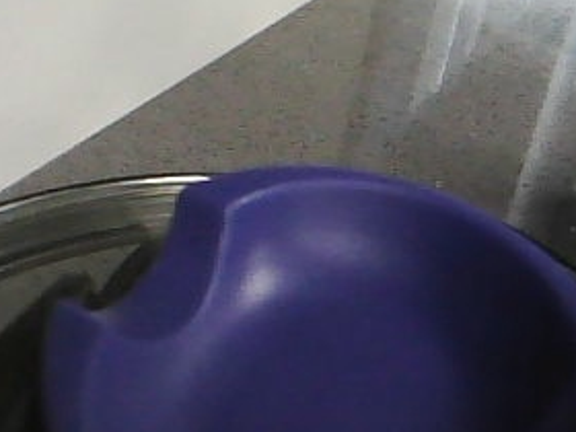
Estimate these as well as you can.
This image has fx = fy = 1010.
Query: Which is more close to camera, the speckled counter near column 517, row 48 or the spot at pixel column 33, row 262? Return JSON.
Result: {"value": "spot at pixel column 33, row 262"}
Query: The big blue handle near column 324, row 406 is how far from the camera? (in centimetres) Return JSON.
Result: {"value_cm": 10.5}
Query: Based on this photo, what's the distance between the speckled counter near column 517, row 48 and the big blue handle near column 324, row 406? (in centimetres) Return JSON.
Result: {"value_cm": 67.5}
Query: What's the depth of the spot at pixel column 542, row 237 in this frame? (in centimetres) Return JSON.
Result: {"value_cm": 56.3}
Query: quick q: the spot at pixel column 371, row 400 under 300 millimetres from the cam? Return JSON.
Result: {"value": true}
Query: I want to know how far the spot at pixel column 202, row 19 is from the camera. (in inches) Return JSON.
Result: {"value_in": 24.6}
